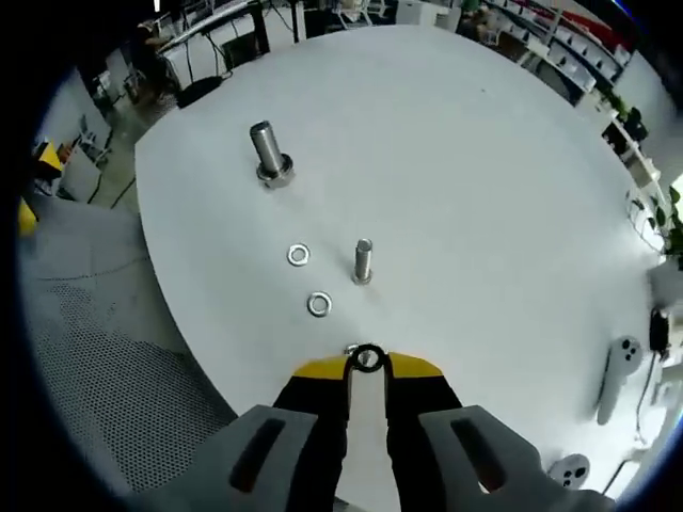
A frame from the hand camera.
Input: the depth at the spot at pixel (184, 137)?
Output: 24.7 cm.
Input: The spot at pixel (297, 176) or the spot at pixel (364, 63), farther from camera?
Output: The spot at pixel (364, 63).
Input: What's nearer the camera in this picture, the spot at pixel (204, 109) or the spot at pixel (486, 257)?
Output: The spot at pixel (486, 257).
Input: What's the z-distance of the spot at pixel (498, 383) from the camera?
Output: 14.7 cm.
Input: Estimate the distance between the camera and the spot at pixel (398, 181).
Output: 21.0 cm.
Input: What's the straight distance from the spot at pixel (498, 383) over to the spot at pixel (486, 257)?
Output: 11.7 cm.
